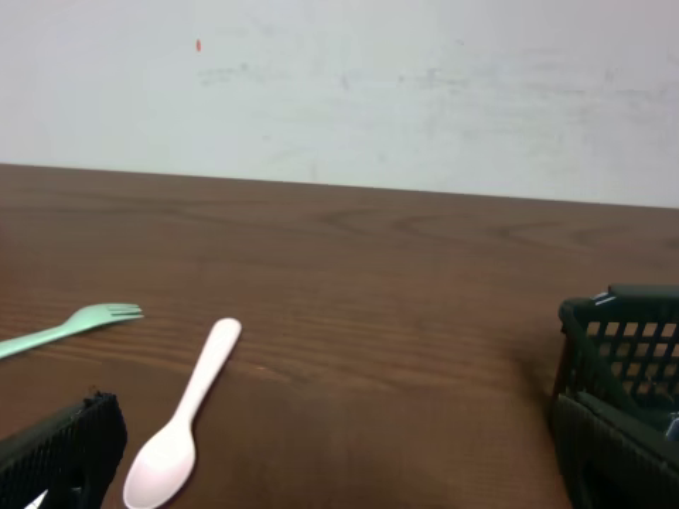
Q1. Give me the range from the camera to the spot at pixel (10, 287). No need to be exact.
A1. Approximately 0.39 m.

Q2. What's the range from the camera to the spot at pixel (385, 325)? No need to be exact.
A2. The spot at pixel (385, 325) sits about 0.38 m away.

Q3. What depth does the camera see the spot at pixel (413, 287) at? No need to be exact.
A3. Maybe 0.43 m.

